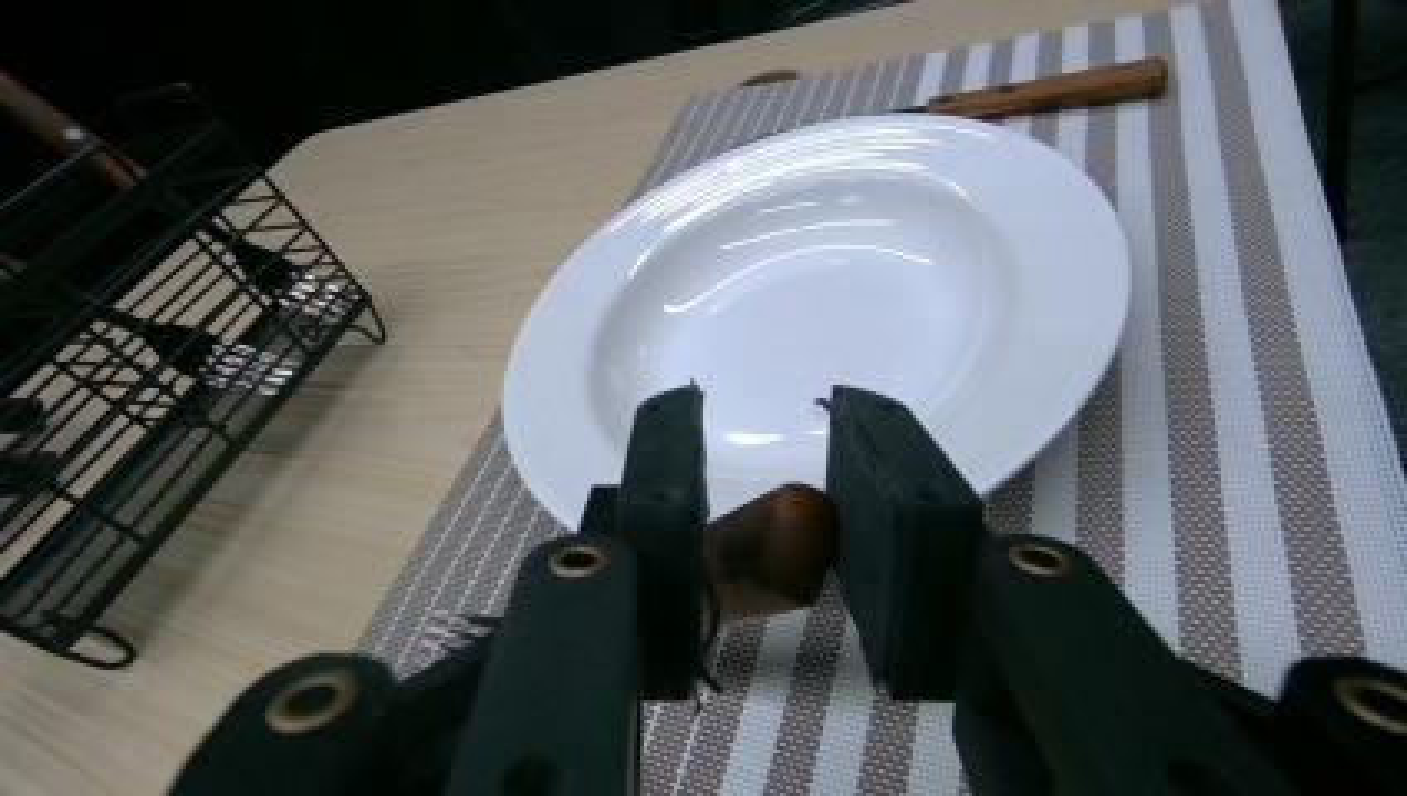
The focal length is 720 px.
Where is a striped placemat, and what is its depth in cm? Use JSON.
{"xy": [1219, 475], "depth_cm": 19.2}
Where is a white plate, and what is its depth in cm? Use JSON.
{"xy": [887, 257], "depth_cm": 28.5}
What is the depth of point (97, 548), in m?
0.35
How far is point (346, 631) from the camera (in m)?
0.27
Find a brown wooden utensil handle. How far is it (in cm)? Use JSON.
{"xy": [1126, 81], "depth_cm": 30.2}
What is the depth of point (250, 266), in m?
0.37
